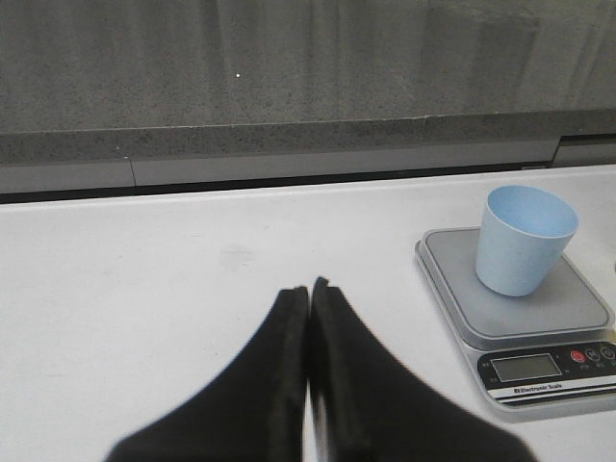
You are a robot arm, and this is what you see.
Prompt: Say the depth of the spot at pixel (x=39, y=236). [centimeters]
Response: Around 53.7 cm.

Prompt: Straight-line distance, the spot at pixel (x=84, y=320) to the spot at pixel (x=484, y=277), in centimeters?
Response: roughly 37.6 cm

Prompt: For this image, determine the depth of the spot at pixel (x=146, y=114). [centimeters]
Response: I'd say 57.8 cm.

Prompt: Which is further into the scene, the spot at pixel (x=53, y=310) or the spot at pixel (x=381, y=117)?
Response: The spot at pixel (x=381, y=117).

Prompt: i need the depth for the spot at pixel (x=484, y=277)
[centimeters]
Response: Around 44.2 cm.

